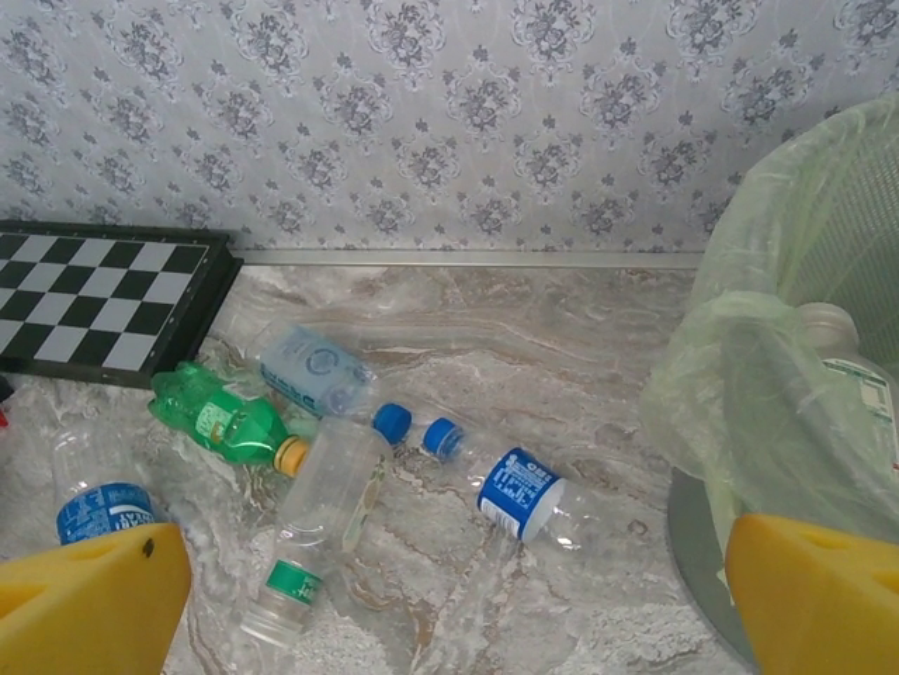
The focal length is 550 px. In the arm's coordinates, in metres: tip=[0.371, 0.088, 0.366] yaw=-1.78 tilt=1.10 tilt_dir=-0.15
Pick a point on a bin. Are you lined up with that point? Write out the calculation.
Bin: at (823, 197)
Spot straight below the gripper: below the image
Gap right in the image ≈ 0.167 m
Gap up in the image ≈ 0.180 m
Image right, in the arm's axes = (cos(yaw), sin(yaw)) = (cos(-1.78), sin(-1.78)) = (-0.208, -0.978)
Image up, in the arm's axes = (-sin(yaw), cos(yaw)) = (0.978, -0.208)
Move = gap right × image right + gap up × image up = 0.167 × (-0.208, -0.978) + 0.180 × (0.978, -0.208) = (0.141, -0.201) m
New position = tip + move = (0.371, 0.088) + (0.141, -0.201) = (0.512, -0.113) m
Distance to move = √(0.141² + (-0.201)²) = 0.246 m
Lined up (within 0.02 m)? 0.246 ≥ 0.02, so no
